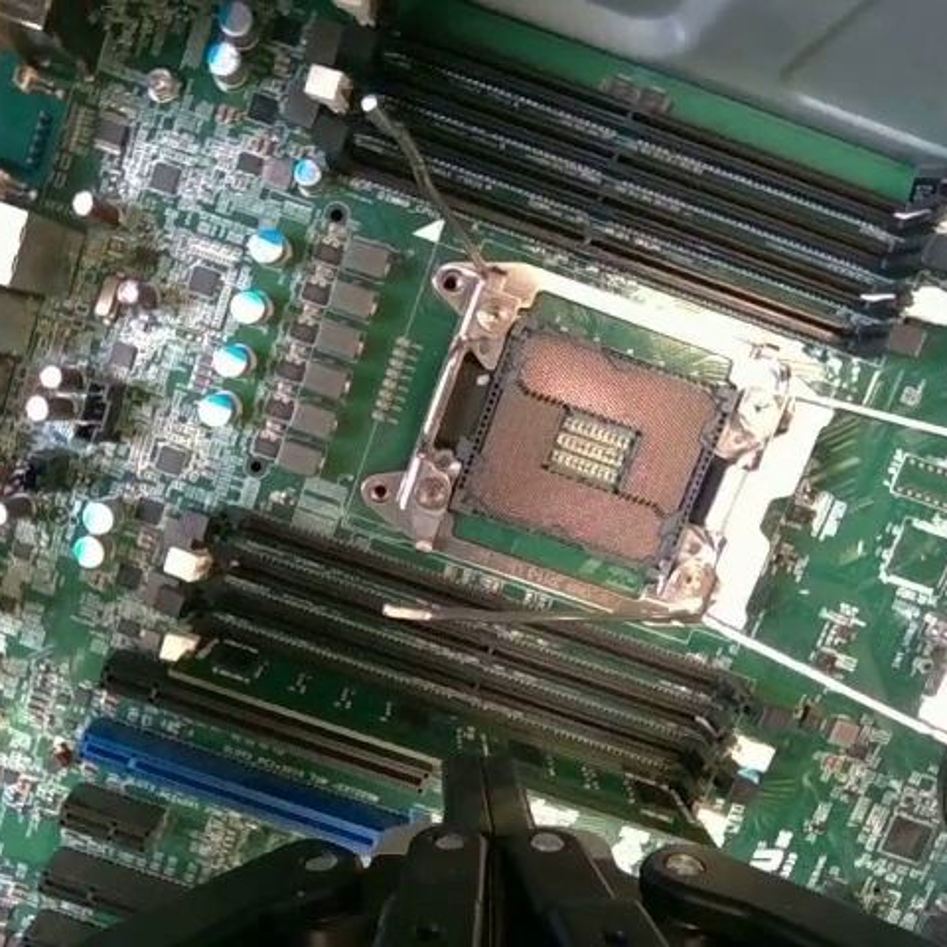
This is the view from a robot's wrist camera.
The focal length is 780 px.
To pick up the bare processor socket, how wide is it across in mm?
88
Report the depth value at the bare processor socket. [mm]
199
